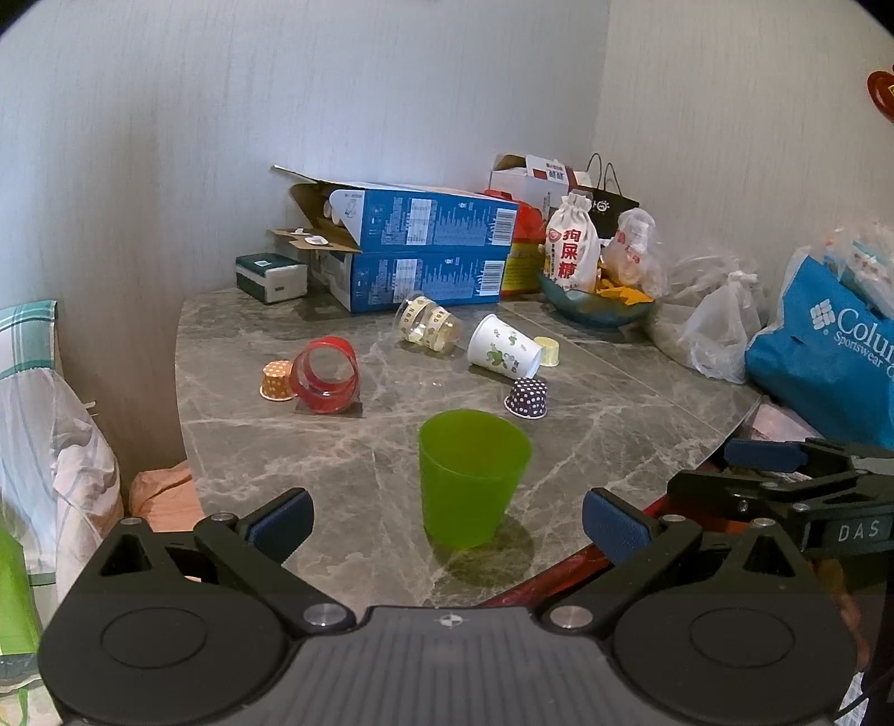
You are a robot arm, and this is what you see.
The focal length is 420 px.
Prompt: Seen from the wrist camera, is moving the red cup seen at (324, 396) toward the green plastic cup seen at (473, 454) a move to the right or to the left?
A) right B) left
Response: A) right

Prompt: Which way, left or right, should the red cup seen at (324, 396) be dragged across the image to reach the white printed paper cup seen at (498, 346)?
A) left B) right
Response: B) right

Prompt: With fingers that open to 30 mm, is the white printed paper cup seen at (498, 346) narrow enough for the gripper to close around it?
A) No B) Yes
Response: A) No

